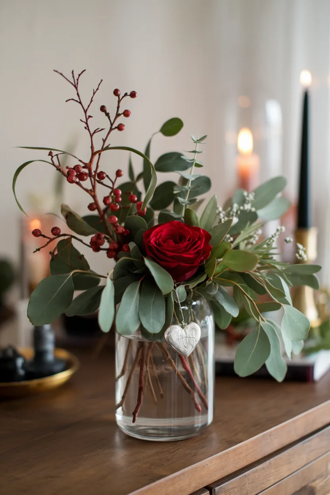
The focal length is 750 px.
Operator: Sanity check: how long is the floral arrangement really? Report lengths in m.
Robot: 0.374 meters.
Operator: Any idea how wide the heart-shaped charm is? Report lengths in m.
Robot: 0.038 meters.
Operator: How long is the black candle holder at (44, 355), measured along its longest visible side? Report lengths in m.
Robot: 0.076 meters.
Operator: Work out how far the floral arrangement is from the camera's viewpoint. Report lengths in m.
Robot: 0.815 meters.
